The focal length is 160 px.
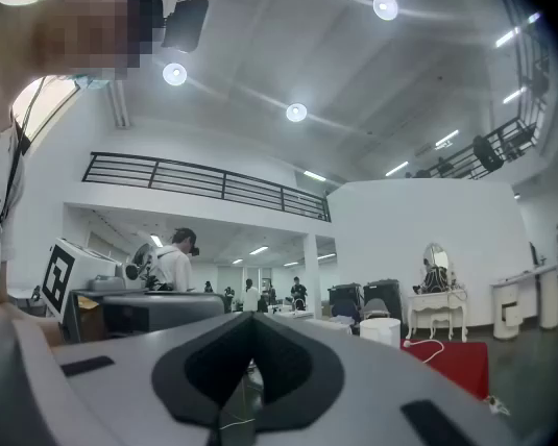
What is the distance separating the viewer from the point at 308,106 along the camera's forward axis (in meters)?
3.471

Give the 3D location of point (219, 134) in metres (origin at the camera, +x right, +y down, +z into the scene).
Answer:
(-1.521, -2.387, 3.768)

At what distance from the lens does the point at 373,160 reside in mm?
5072

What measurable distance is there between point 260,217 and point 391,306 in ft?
9.638

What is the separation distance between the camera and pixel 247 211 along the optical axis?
10.563ft

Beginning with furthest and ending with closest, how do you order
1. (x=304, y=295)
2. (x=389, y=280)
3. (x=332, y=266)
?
(x=332, y=266)
(x=304, y=295)
(x=389, y=280)

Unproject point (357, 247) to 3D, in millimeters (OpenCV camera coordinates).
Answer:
(1771, 526, 3390)

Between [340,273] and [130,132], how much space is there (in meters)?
6.110

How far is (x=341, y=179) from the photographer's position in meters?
5.476

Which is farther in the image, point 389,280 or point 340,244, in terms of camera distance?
point 340,244

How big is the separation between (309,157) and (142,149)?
451.0 cm

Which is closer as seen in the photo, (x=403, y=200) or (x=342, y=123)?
(x=403, y=200)

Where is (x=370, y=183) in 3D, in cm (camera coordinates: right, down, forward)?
(214.6, -92.9, 346.2)

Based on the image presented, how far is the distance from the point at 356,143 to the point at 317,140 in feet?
4.184

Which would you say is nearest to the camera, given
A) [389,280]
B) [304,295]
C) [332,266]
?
[389,280]

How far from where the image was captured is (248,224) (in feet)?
10.261

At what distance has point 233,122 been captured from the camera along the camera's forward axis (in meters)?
3.549

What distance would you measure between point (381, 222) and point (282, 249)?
274.5 cm

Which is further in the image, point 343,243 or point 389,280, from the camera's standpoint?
point 343,243

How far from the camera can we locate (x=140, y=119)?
8.953 feet

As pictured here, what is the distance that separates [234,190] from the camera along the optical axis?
337.5 cm

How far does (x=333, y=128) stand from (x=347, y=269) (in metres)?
3.706

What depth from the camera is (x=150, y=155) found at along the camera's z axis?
8.727ft
